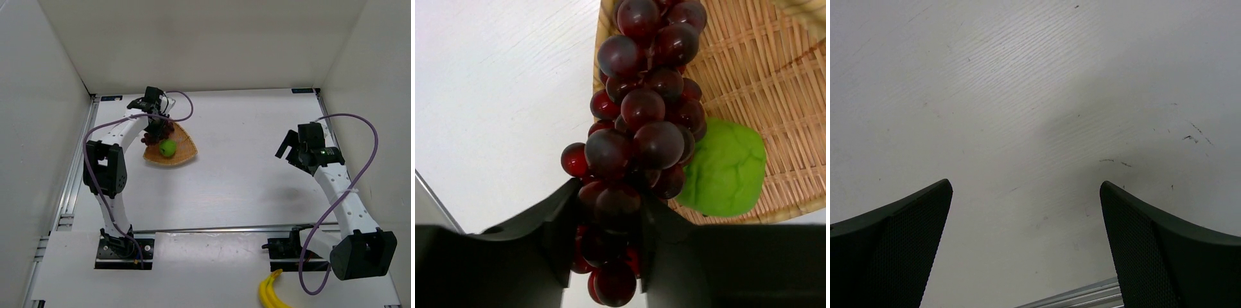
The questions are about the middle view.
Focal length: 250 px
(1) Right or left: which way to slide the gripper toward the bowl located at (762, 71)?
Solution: right
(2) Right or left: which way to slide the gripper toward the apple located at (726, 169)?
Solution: right
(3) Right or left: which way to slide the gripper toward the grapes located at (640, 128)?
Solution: right
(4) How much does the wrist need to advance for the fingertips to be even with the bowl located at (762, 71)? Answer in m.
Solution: 0.072 meters
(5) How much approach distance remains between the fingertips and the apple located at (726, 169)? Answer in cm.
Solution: 1.1 centimeters
